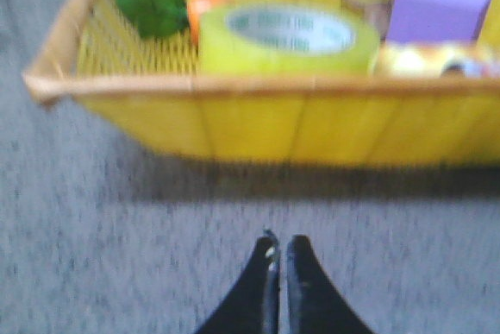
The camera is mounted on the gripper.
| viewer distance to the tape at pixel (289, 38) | 0.306 m |
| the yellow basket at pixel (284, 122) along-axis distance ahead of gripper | 0.088 m |
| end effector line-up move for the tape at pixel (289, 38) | Right: 0.010 m, then up: 0.040 m |
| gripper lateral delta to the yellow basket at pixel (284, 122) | Right: 0.003 m |
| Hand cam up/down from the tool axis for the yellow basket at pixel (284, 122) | Up |
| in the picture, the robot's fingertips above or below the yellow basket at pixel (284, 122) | Below |
